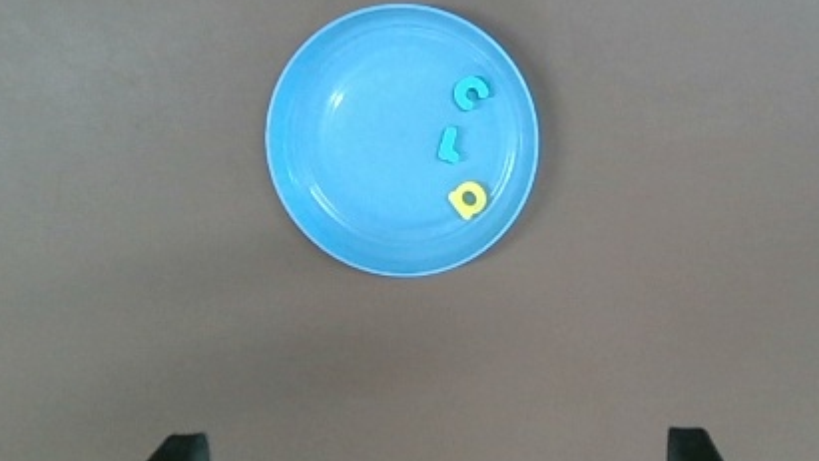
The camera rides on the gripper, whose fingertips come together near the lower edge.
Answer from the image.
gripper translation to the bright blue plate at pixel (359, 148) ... left 0.09 m; up 0.03 m; forward 0.41 m
